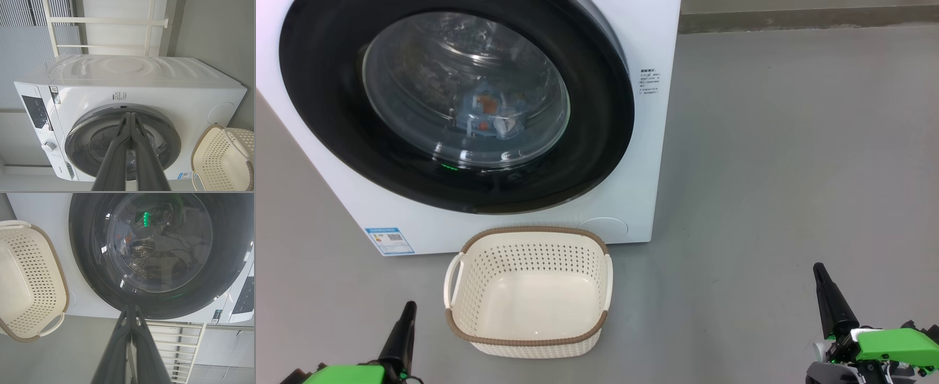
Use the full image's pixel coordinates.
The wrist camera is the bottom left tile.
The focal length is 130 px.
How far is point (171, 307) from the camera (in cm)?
40.2
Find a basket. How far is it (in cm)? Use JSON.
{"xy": [53, 259], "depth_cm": 40.6}
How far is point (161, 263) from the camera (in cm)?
40.0
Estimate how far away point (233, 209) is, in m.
0.261
